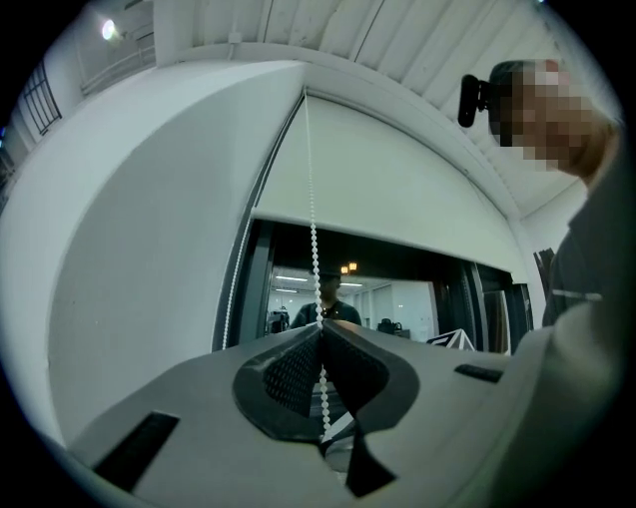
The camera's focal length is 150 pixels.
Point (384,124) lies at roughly 79 centimetres from the camera.
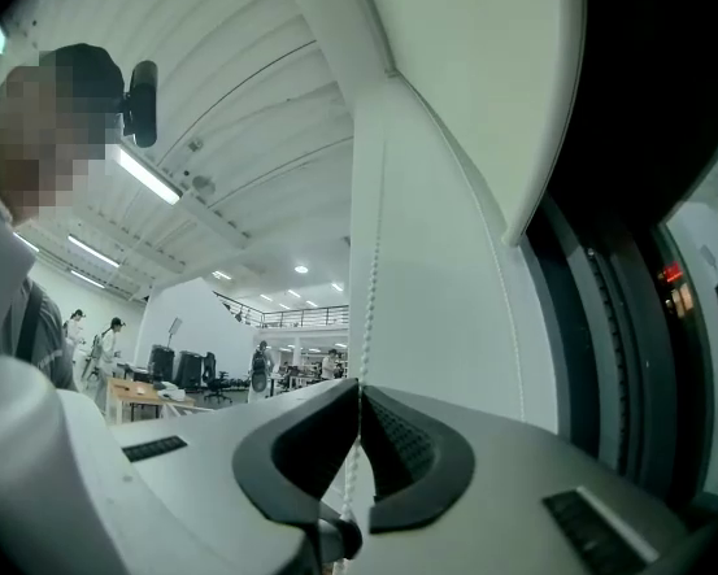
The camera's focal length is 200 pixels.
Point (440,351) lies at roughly 20 centimetres from the camera.
